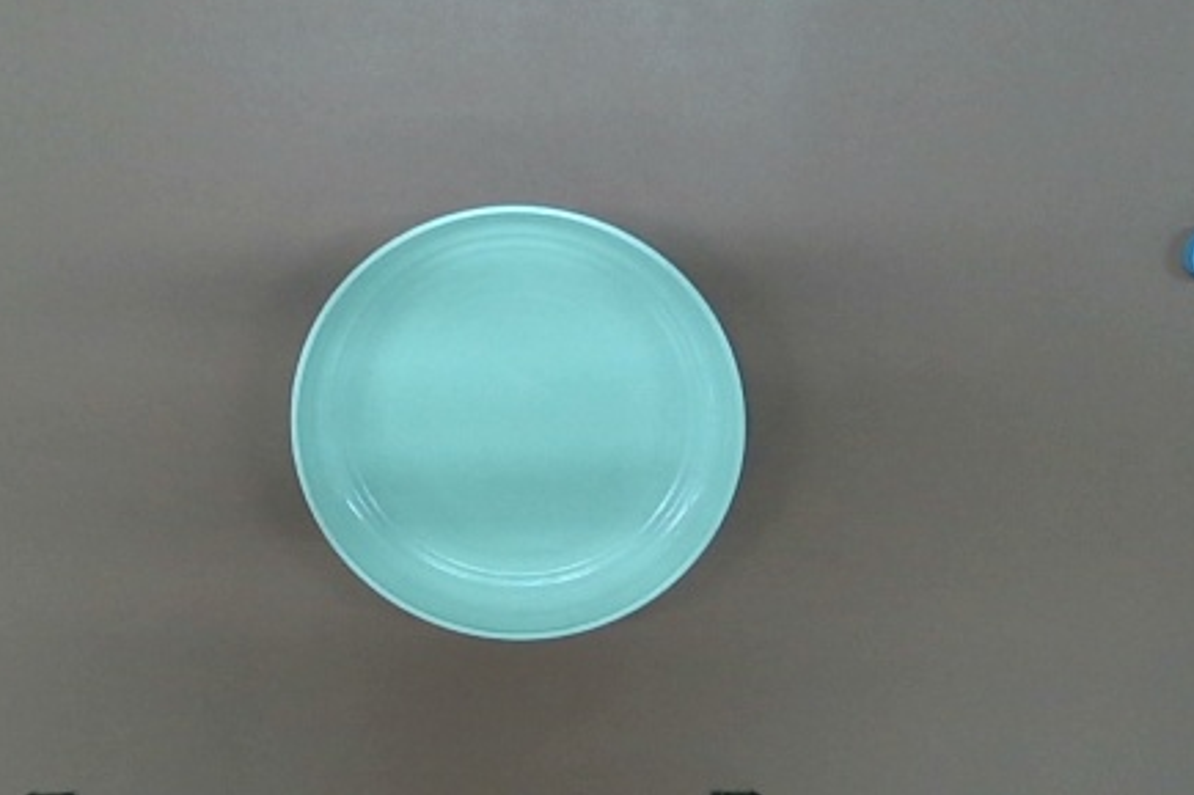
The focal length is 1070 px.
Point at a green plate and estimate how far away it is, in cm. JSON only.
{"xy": [521, 394], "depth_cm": 48.0}
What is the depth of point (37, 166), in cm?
47.1
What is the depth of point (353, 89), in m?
0.453
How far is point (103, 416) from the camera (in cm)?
50.0
